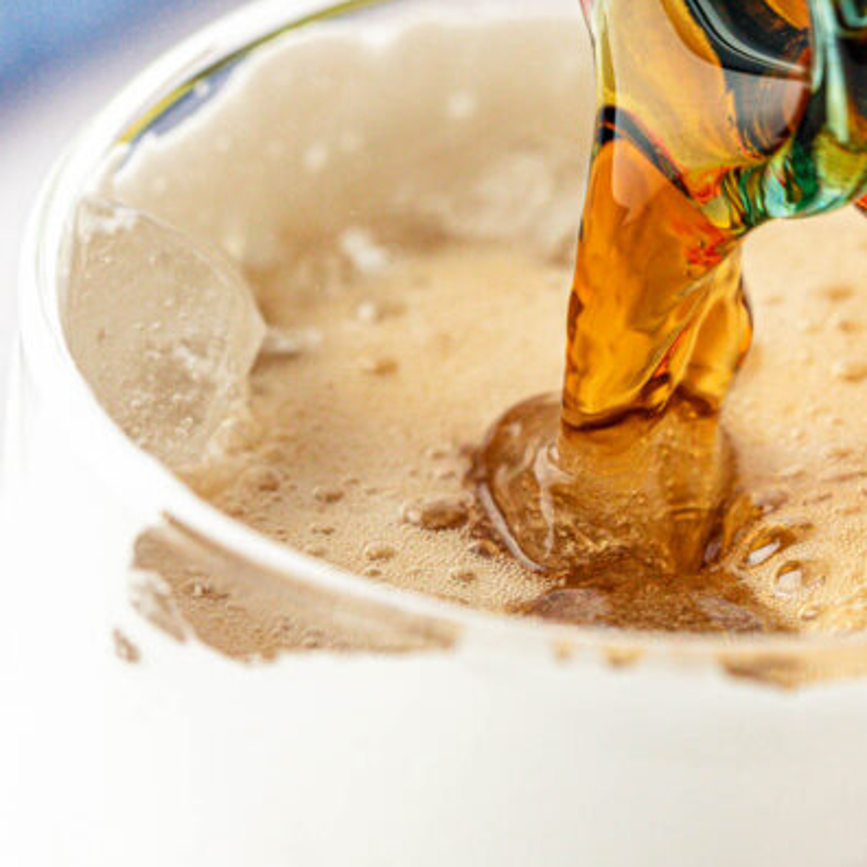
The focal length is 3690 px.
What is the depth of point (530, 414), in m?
0.255
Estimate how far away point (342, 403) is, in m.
0.259
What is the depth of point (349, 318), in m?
0.275
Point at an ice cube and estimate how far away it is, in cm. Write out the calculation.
Position in the image: (158, 329)
Endpoints: (108, 202), (204, 449)
Size in the image = sqrt((204 - 108)**2 + (449 - 202)**2) = 265 px
Physical size ~ 1.8 cm
Distance = focal length * physical size / size in the image = 3690 * 1.8 / 265 = 25.1 cm
